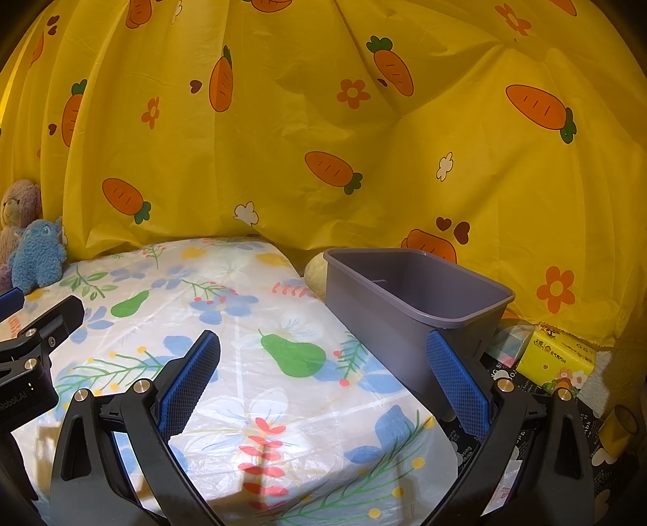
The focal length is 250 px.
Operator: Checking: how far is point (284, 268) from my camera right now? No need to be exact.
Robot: 47 centimetres
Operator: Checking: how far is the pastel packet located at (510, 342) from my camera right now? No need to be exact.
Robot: 33 centimetres
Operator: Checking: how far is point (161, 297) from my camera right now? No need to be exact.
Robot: 35 centimetres
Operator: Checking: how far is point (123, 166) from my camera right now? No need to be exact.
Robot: 45 centimetres
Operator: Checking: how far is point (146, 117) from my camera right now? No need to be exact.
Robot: 42 centimetres
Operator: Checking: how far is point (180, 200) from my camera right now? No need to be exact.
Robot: 50 centimetres
